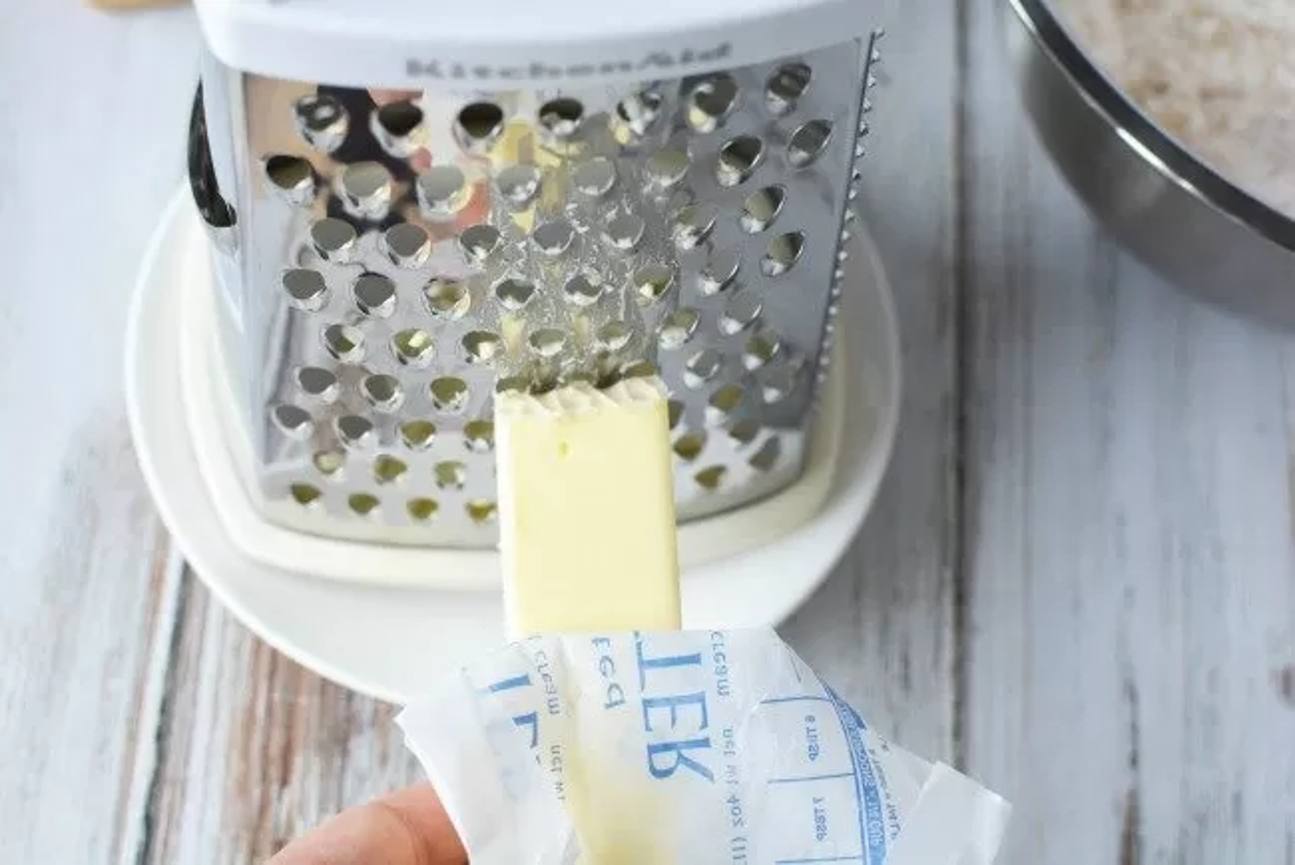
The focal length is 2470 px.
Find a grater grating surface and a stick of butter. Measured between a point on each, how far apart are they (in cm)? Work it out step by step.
Grater grating surface: pixel (520, 278), depth ≈ 48.5 cm
Stick of butter: pixel (586, 509), depth ≈ 48.3 cm
Gap in the image plane ≈ 4.7 cm
Depth gap = 48.5 - 48.3 = 0.2 cm
Straight-line distance = √(gap in the image plane² + depth gap²) = √(4.7² + 0.2²) = 4.7 cm
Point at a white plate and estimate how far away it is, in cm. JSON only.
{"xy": [473, 622], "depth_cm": 56.0}
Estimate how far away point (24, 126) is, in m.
0.633
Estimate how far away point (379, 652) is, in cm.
55.6
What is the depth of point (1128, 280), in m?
0.639
